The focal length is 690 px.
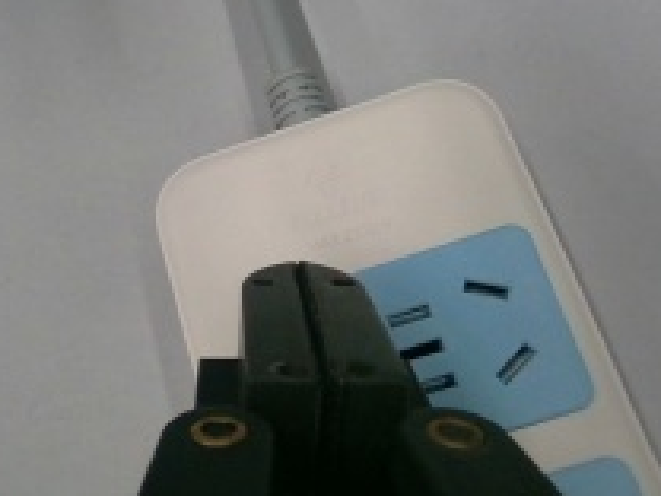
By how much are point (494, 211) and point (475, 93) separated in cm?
2.4

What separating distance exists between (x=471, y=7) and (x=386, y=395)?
0.429 ft

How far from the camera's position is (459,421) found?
7.4 centimetres

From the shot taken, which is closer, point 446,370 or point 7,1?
point 446,370

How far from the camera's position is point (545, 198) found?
0.534 feet

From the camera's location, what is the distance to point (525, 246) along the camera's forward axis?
12.9cm

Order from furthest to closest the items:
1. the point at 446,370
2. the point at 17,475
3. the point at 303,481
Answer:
the point at 17,475 > the point at 446,370 > the point at 303,481

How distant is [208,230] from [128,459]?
5.8 cm

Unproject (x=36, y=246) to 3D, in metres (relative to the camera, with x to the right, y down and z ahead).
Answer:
(-0.074, 0.000, 0.165)

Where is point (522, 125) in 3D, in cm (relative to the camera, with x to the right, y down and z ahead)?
(4.3, -2.8, 16.8)

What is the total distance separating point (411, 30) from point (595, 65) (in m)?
0.043

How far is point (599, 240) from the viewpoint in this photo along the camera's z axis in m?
0.159

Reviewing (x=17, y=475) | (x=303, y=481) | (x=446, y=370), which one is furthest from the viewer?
(x=17, y=475)

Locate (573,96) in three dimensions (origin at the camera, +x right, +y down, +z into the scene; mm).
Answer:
(55, -34, 169)

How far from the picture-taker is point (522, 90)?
170 millimetres

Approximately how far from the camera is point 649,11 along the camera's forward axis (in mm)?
175

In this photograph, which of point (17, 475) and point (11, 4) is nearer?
point (17, 475)

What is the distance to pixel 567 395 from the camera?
0.121 meters

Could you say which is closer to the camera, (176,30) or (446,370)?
(446,370)

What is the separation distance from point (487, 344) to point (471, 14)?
9.1 cm

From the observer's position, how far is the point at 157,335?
157 mm

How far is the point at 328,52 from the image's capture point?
17.7 cm
